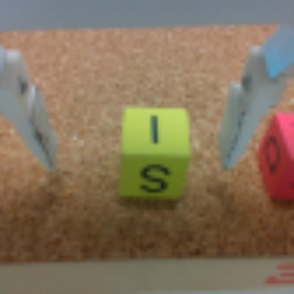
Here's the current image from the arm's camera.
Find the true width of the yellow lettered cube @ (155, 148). 1.2 inches.
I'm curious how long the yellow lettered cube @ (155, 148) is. 1.8 inches.
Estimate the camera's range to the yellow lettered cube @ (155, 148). 6.8 inches.
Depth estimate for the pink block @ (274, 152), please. 7.9 inches.
